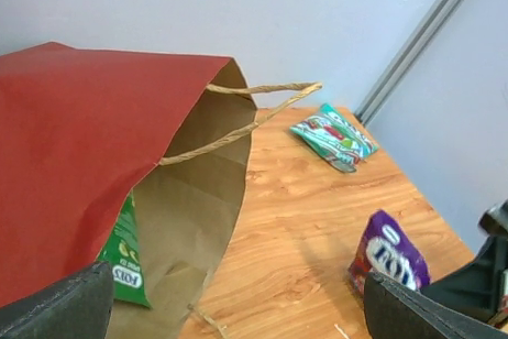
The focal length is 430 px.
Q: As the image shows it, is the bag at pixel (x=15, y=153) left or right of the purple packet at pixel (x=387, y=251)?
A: left
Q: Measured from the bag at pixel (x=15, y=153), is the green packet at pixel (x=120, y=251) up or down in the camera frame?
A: down
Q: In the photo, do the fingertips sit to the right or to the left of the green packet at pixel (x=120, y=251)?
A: right
